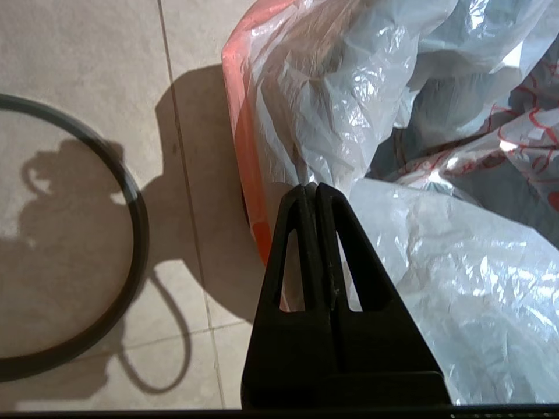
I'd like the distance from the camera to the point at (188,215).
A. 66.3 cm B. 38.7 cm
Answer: B.
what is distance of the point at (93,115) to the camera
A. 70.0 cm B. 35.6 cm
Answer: B.
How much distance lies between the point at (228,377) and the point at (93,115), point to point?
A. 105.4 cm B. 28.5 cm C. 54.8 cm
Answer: B.
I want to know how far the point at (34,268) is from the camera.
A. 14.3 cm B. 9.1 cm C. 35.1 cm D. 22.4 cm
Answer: C.
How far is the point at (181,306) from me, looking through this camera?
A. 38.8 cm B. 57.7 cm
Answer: A.
